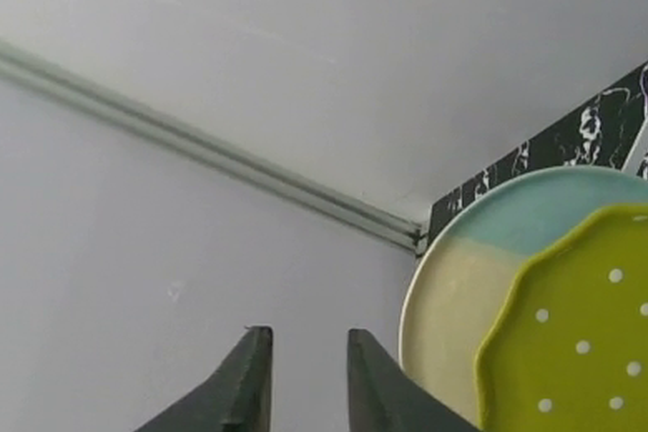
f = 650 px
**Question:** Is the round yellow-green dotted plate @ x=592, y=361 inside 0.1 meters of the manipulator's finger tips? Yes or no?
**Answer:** No

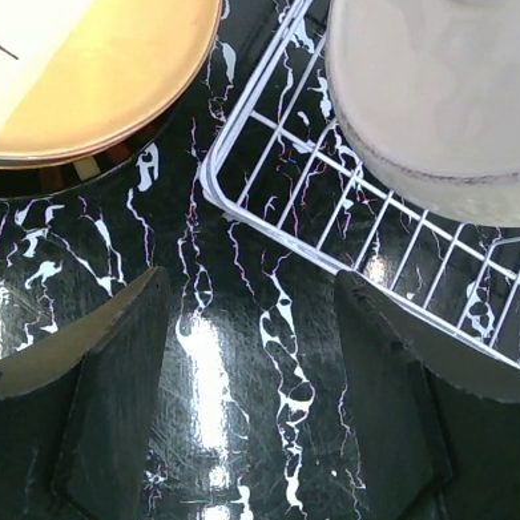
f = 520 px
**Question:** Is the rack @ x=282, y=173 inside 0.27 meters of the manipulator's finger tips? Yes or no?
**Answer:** Yes

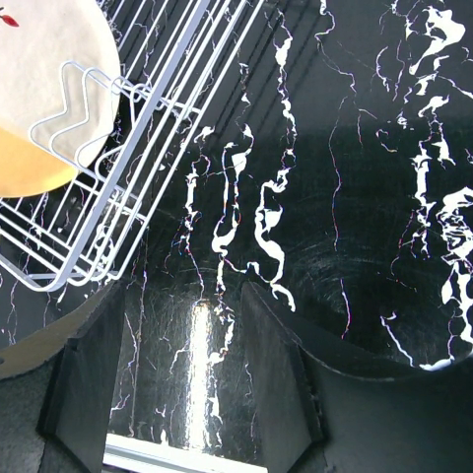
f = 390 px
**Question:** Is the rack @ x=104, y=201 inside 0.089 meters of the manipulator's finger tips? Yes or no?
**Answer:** No

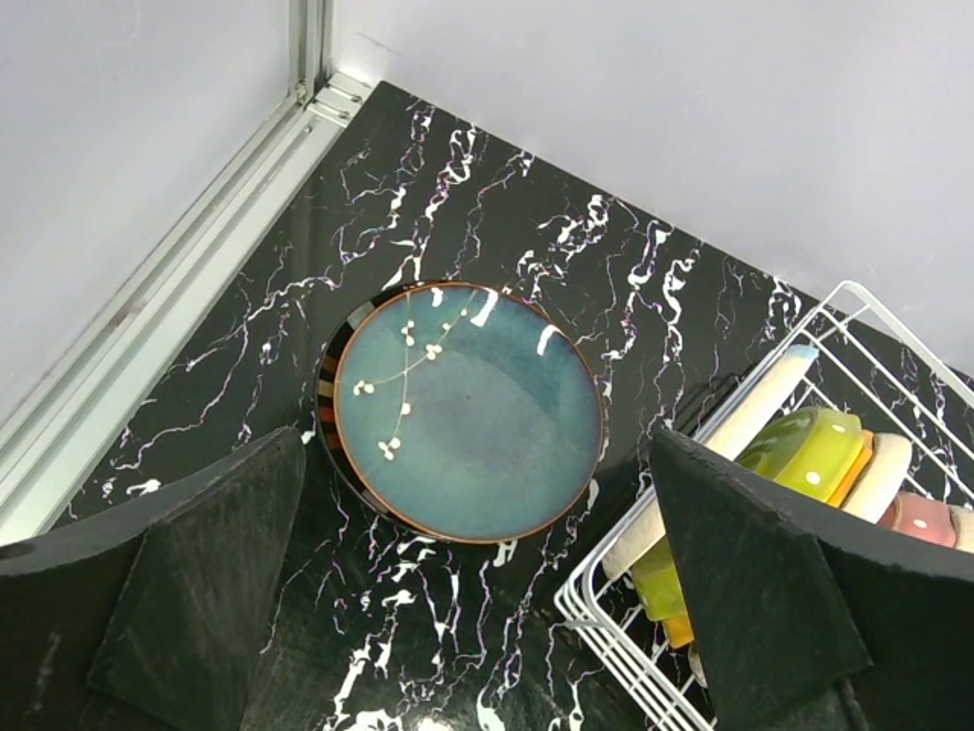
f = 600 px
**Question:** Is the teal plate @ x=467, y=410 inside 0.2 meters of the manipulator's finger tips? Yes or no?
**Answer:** No

